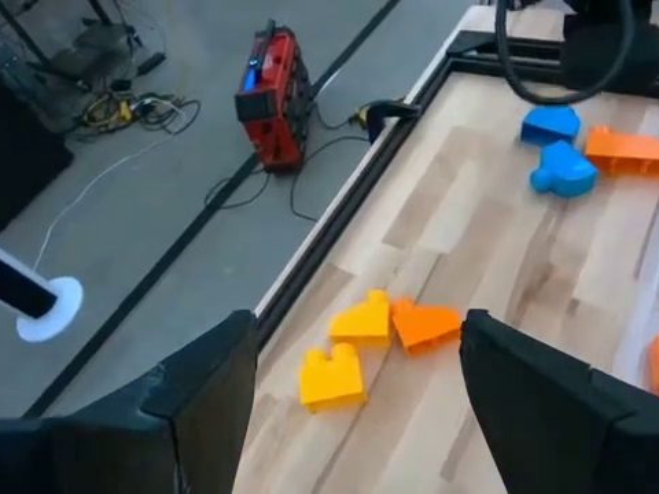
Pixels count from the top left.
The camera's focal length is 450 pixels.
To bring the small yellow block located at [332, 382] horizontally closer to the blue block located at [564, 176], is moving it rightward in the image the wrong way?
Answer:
no
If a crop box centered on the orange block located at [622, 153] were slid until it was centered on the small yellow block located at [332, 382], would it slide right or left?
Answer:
left
